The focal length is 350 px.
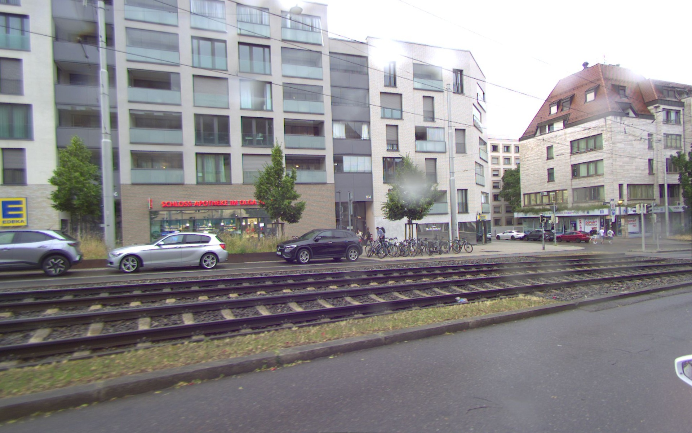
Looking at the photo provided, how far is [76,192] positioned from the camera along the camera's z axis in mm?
18090

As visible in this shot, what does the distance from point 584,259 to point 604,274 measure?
833cm

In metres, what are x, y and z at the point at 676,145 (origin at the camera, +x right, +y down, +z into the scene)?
(43.92, -9.45, 47.55)

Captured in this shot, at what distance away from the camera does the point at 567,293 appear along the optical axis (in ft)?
24.3

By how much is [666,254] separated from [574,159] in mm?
32914

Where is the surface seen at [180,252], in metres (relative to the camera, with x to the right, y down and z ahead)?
(-6.51, 1.22, 13.75)

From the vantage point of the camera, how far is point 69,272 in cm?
1270

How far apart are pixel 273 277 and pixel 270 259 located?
24.5ft

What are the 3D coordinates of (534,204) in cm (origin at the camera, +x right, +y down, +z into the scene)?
(2845, -220, 5426)

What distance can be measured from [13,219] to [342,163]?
23.3 metres

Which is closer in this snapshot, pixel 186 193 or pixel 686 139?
pixel 186 193

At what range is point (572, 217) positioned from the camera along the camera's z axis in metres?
48.8

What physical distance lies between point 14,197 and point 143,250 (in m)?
17.6

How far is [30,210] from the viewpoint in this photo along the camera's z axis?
23.6 metres

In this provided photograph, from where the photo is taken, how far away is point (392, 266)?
12622 millimetres

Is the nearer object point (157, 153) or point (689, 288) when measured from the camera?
point (689, 288)

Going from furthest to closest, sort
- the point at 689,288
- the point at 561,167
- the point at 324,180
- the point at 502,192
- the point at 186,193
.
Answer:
the point at 502,192 > the point at 561,167 > the point at 324,180 > the point at 186,193 > the point at 689,288

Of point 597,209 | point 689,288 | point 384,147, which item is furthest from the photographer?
point 597,209

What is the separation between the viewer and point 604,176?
4431 centimetres

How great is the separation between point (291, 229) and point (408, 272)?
19.6 meters

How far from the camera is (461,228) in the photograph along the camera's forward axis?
70.5 m

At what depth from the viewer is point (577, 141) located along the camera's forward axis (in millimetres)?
47932

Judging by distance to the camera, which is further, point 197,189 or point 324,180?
point 324,180
